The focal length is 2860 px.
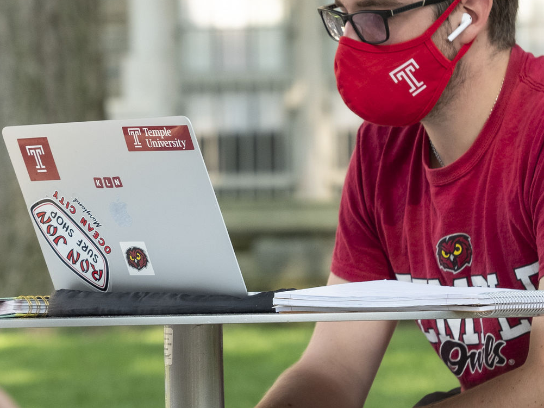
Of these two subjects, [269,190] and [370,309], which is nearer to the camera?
[370,309]

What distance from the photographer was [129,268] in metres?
3.95

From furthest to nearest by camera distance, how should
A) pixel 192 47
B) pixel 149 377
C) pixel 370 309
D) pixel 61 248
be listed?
pixel 192 47 → pixel 149 377 → pixel 61 248 → pixel 370 309

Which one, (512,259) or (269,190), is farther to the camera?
(269,190)

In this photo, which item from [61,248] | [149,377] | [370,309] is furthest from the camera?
[149,377]

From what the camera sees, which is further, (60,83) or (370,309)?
(60,83)

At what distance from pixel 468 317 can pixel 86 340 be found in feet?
46.7

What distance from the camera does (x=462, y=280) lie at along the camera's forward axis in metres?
4.74

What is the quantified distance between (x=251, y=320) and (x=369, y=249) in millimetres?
1833

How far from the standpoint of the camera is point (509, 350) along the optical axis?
4.71 meters

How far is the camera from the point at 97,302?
12.3ft

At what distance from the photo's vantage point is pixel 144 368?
50.1ft

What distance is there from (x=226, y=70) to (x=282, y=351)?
10264mm

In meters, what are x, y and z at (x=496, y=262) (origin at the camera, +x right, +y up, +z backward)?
(0.37, -0.09, -4.64)

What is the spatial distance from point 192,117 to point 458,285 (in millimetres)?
21186

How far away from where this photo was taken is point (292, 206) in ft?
75.5

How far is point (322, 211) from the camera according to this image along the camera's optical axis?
22.8 metres

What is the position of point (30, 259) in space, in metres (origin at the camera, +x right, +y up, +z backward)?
(-1.41, -0.33, -16.63)

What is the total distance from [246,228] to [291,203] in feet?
1.55

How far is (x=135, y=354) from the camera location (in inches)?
635

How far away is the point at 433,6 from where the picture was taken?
461 centimetres

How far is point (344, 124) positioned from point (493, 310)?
22.1m

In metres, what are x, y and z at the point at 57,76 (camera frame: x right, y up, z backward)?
(-1.28, 0.76, -17.07)
